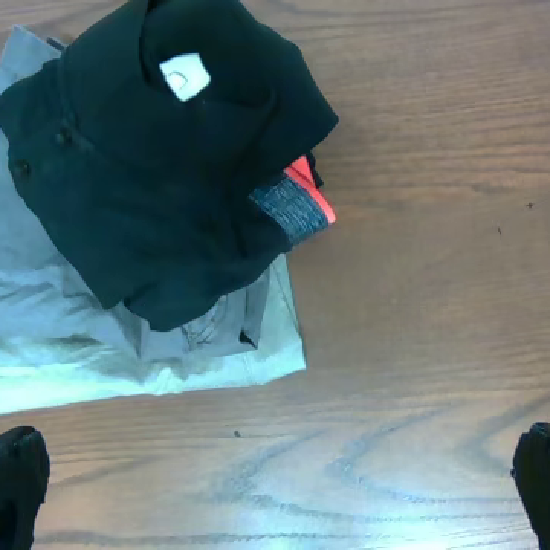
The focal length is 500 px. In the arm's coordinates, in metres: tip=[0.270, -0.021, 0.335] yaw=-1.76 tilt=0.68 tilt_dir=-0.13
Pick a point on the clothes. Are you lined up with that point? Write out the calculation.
Clothes: pixel (159, 168)
Spot straight below the gripper: (298, 403)
Error right in the image: about -0.095 m
Error up in the image: about 0.159 m
Image right, in the arm's axes = (cos(yaw), sin(yaw)) = (cos(-1.76), sin(-1.76)) = (-0.188, -0.982)
Image up, in the arm's axes = (-sin(yaw), cos(yaw)) = (0.982, -0.188)
Move = error right * image right + error up * image up = -0.095 * (-0.188, -0.982) + 0.159 * (0.982, -0.188) = (0.174, 0.063) m
Goal = tip + move = (0.270, -0.021) + (0.174, 0.063) = (0.444, 0.042) m
Length of the move = sqrt(0.174^2 + 0.063^2) = 0.185 m
Lined up (within 0.02 m)? 0.185 >= 0.02, so no
